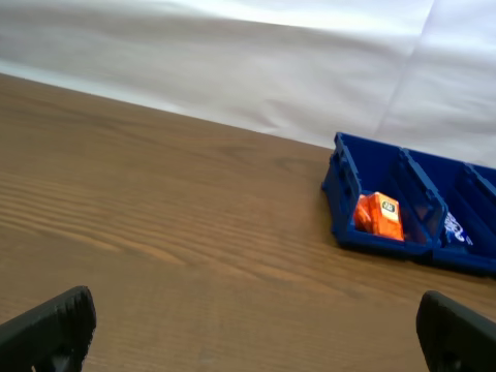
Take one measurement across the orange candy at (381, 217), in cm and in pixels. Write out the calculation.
True span ≈ 5.1 cm
Opposite edges: (377, 236), (386, 195)
Span in the image = √((386 − 377)² + (236 − 195)²) = 42 px
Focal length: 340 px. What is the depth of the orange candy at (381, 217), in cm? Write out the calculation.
Depth = focal length × true span / span in the image = 340 × 5.1 / 42 = 41.3 cm
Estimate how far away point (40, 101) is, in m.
0.537
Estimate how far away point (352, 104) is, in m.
0.568
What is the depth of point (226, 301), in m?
0.297
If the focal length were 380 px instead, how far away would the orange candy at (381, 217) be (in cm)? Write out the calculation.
Depth = focal length × true span / span in the image = 380 × 5.1 / 42 = 46.1 cm
